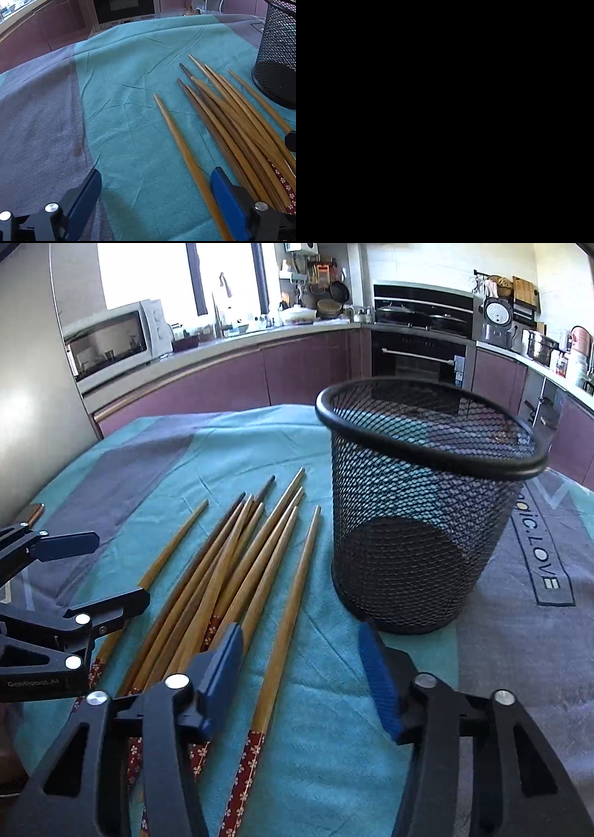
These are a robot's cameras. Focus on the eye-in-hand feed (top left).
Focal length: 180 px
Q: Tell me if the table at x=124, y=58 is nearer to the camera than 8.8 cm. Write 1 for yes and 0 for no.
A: 0
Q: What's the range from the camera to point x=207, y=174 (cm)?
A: 11.3 cm
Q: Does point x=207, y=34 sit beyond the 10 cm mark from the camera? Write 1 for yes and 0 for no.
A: 1
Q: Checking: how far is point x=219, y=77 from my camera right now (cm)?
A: 17.2 cm
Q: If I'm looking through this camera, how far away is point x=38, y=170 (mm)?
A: 129 mm
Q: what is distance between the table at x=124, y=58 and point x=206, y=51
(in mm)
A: 100 mm
